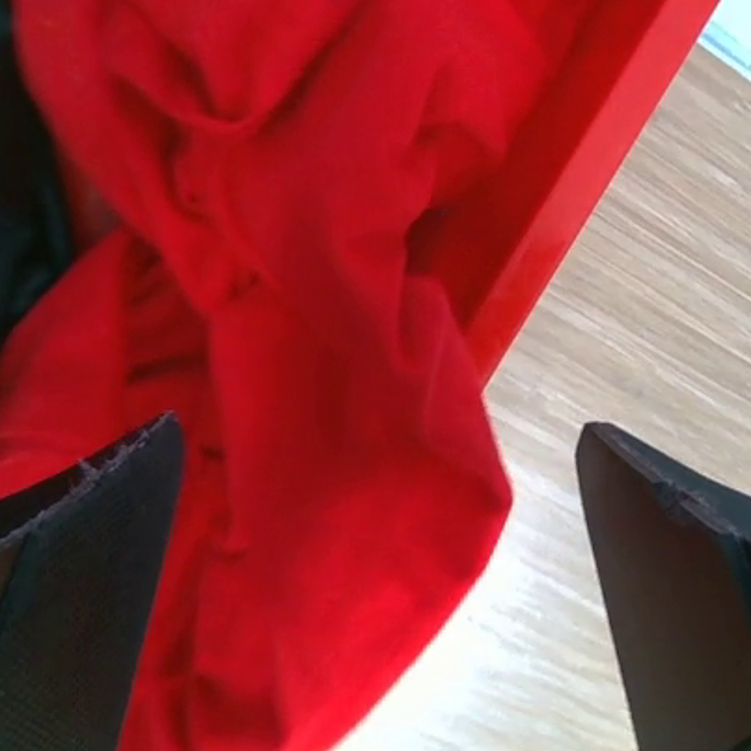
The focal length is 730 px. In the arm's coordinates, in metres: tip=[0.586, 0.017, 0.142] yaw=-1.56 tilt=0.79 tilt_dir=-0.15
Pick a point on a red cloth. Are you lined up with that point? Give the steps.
Red cloth: pixel (278, 73)
Spot straight below the gripper: (337, 360)
Offset right in the image: about -0.020 m
Offset up in the image: about 0.076 m
Image right, in the arm's axes = (cos(yaw), sin(yaw)) = (cos(-1.56), sin(-1.56)) = (0.011, -1.000)
Image up, in the arm's axes = (-sin(yaw), cos(yaw)) = (1.000, 0.011)
Move = offset right * image right + offset up * image up = -0.020 * (0.011, -1.000) + 0.076 * (1.000, 0.011) = (0.076, 0.021) m
New position = tip + move = (0.586, 0.017) + (0.076, 0.021) = (0.662, 0.038) m
Distance to move = sqrt(0.076^2 + 0.021^2) = 0.079 m
Lined up (within 0.02 m)? 0.079 >= 0.02, so no
